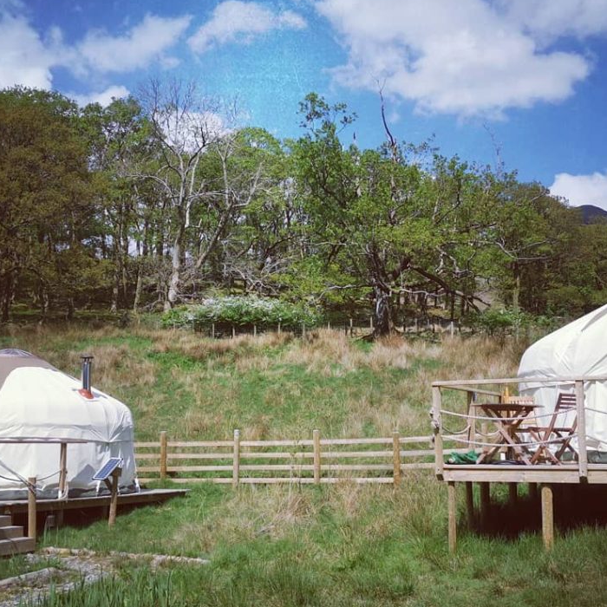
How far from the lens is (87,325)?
29.0 metres

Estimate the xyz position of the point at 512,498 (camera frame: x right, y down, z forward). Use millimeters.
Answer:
(2808, 2622, 10229)

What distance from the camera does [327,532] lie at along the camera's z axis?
32.0 ft

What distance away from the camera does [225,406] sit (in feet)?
63.0

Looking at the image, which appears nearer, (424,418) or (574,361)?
(574,361)

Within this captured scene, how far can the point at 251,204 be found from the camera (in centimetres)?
3423

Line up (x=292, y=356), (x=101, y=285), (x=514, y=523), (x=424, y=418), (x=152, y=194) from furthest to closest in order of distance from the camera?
(x=152, y=194) > (x=101, y=285) > (x=292, y=356) > (x=424, y=418) > (x=514, y=523)

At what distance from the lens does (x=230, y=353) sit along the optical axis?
2403 centimetres

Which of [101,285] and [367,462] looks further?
[101,285]

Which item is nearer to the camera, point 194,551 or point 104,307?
point 194,551

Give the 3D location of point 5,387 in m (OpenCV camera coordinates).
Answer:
(-4.99, 1.40, 12.72)

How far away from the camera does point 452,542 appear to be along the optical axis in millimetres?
8171

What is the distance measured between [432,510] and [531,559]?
2625 mm

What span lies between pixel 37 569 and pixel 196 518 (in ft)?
11.2

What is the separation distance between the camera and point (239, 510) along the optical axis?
11572 millimetres

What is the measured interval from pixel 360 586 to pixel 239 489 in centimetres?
688

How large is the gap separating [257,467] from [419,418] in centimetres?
447

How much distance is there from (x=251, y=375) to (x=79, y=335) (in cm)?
782

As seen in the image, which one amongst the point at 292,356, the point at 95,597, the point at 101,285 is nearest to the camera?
the point at 95,597

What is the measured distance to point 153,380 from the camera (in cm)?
2150

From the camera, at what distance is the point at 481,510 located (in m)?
9.47

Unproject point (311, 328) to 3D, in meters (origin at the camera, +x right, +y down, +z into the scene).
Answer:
(0.30, 0.90, 27.77)

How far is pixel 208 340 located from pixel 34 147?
9961mm
